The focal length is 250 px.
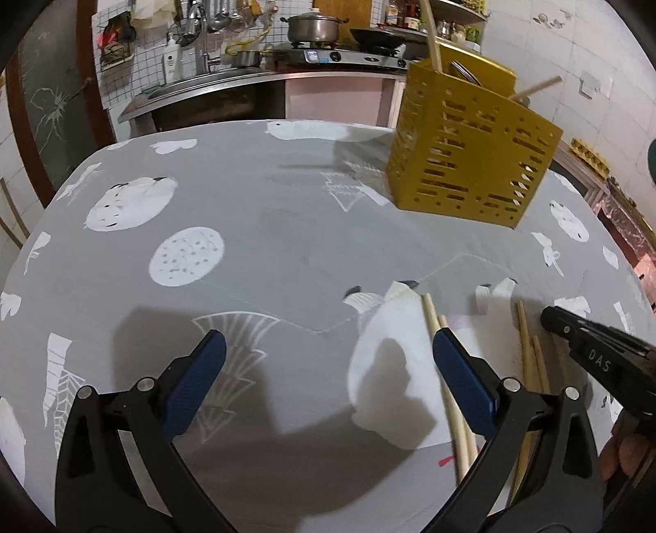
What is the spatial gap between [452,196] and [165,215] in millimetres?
262

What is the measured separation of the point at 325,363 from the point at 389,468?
2.69 inches

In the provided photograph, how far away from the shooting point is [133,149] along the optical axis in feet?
0.913

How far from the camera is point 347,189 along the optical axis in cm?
23.0

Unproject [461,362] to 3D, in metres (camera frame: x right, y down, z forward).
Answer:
(0.051, 0.039, 0.082)

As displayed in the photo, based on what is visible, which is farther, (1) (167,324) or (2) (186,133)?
(2) (186,133)

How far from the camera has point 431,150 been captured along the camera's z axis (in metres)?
0.177

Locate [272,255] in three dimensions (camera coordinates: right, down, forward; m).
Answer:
(-0.039, -0.004, 0.174)

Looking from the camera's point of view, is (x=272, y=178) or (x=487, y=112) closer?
(x=487, y=112)

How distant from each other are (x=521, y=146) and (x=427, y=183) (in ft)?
0.333

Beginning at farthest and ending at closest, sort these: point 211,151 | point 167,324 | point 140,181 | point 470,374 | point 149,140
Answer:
point 149,140 → point 211,151 → point 140,181 → point 167,324 → point 470,374

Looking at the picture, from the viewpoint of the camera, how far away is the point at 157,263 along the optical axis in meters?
0.159

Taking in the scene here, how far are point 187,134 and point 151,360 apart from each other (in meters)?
0.335

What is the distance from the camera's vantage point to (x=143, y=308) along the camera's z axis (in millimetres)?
134

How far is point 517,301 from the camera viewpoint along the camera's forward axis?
0.160m

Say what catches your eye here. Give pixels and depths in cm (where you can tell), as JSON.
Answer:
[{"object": "sink", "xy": [204, 82]}, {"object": "table", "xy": [286, 213], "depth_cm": 20.2}, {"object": "pot", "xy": [313, 27]}, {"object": "yellow slotted utensil basket", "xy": [468, 163], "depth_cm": 18.1}]

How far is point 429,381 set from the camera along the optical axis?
0.406 ft

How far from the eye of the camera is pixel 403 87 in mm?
1018
